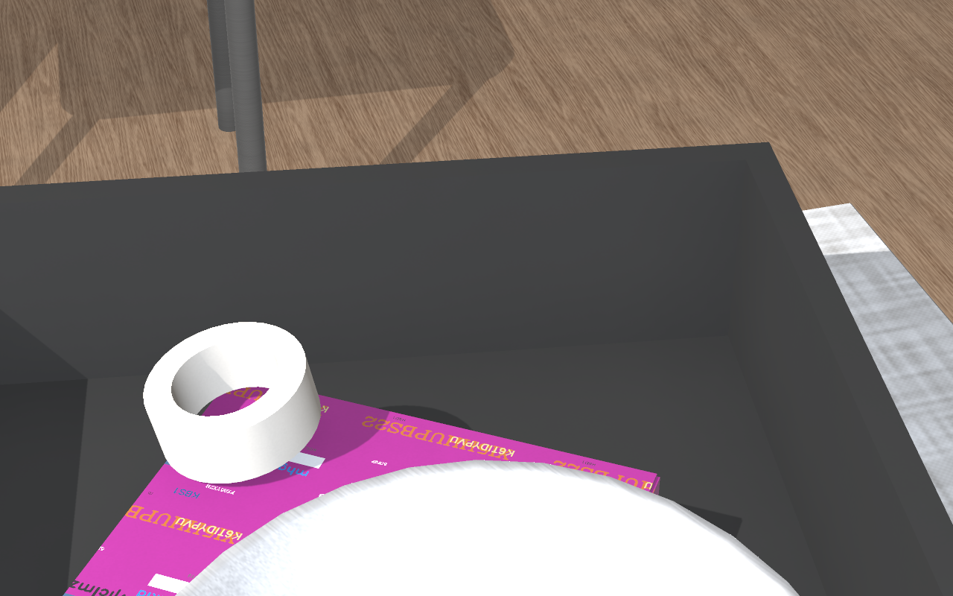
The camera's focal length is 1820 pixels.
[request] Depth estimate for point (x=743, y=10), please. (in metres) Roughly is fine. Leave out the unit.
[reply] 2.5
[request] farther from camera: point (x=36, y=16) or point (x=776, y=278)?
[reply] point (x=36, y=16)
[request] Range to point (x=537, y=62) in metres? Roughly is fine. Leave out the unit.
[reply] 2.4
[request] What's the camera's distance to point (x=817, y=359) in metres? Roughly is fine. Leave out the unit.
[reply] 0.5
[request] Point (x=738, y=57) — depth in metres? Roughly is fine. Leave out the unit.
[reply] 2.4
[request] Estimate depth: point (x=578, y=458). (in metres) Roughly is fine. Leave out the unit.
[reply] 0.5
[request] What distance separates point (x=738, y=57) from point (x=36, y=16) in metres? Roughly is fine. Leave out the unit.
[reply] 0.9
